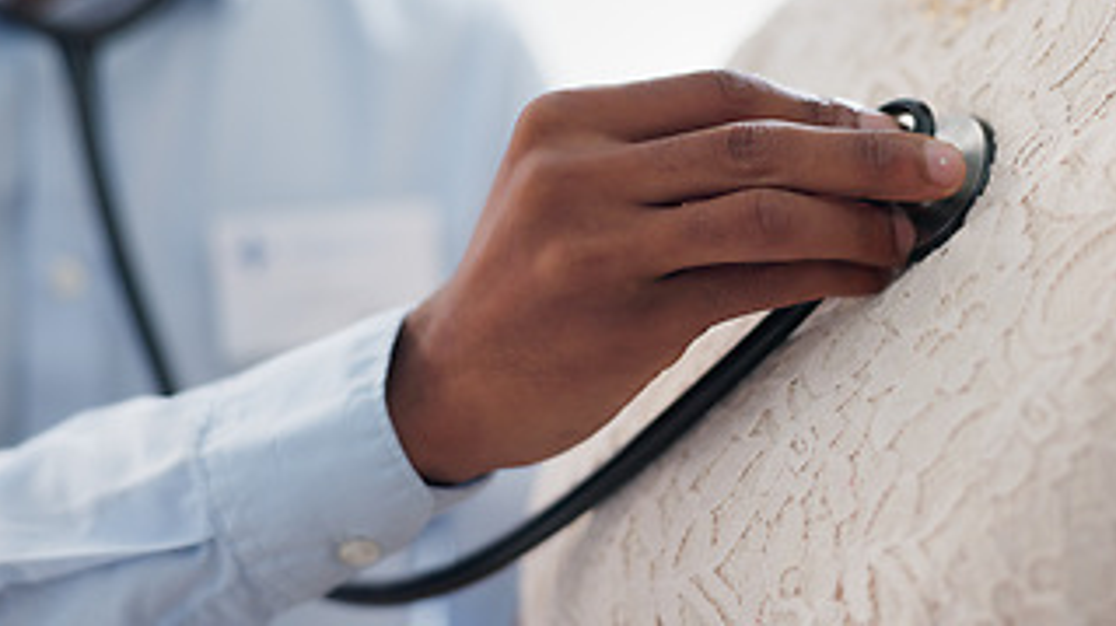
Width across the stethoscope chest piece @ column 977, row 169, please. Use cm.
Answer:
4.0
